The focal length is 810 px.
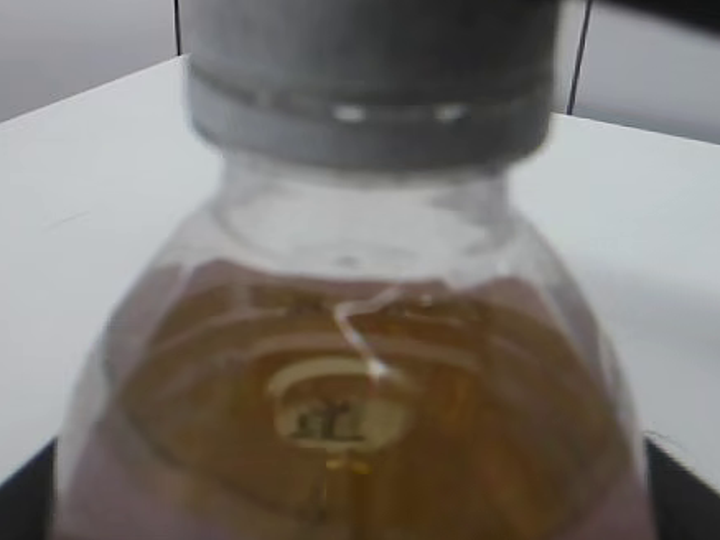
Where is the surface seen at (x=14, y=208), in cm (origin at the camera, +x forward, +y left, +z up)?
(45.5, 19.7, 3.5)

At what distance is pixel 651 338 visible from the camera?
380 mm

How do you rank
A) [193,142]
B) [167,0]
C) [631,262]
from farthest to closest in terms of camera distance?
[167,0] → [193,142] → [631,262]

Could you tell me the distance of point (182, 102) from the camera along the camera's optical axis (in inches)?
24.05

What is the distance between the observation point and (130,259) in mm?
415

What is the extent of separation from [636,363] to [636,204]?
160mm

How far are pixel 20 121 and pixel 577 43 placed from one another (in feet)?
1.35

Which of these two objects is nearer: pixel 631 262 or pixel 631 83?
pixel 631 262

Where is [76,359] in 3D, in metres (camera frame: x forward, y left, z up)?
(0.343, 0.120, -0.038)

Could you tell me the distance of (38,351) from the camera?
1.139ft

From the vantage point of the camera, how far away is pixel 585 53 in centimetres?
60.8

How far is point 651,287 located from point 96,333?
27.0 cm

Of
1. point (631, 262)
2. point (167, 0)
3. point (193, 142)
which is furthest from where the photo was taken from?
point (167, 0)

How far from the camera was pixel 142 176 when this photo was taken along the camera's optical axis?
49.7 centimetres

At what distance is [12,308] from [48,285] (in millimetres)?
22

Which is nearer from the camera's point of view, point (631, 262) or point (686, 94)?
point (631, 262)

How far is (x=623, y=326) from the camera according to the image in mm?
387

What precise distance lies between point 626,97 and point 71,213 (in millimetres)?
409

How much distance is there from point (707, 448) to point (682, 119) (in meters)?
0.35

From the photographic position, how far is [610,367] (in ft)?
1.14

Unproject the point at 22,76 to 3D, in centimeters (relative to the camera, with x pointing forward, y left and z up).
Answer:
(66.4, 28.4, 16.2)

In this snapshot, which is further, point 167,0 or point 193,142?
point 167,0

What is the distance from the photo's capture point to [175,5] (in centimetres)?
77.8
